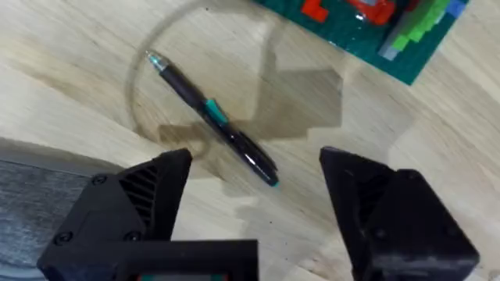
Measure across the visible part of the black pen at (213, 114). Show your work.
True size ~ 14.2 cm
Edge pixels: (150, 50), (278, 180)
Apparent size = sqrt((278 - 150)**2 + (180 - 50)**2) = 182 px
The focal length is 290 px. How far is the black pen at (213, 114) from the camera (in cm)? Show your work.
Distance = focal length * true size / apparent size = 290 * 14.2 / 182 = 22.6 cm
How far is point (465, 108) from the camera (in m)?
0.233
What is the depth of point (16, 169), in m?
0.202
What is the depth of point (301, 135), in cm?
23.4
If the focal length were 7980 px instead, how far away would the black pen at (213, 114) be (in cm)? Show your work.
Distance = focal length * true size / apparent size = 7980 * 14.2 / 182 = 622.6 cm
